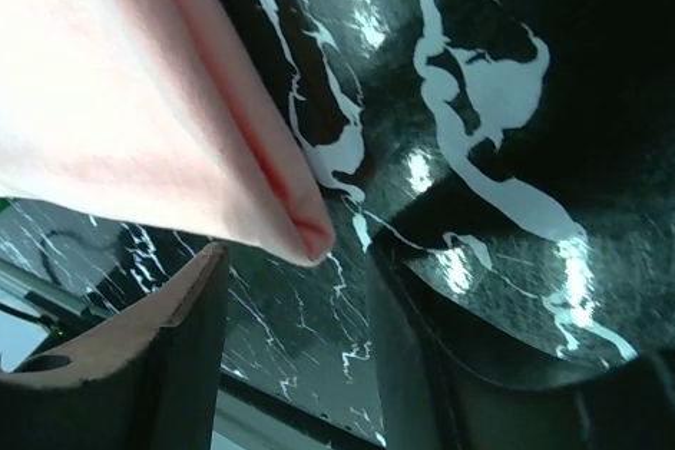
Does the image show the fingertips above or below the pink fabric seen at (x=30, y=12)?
The fingertips appear below the pink fabric seen at (x=30, y=12) in the image.
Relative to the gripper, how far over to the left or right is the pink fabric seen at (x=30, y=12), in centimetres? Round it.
6 cm left or so.
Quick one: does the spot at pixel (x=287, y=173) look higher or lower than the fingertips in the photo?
The spot at pixel (x=287, y=173) is higher in the photo.
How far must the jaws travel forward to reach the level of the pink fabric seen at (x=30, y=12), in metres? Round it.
Estimated 0.04 m.
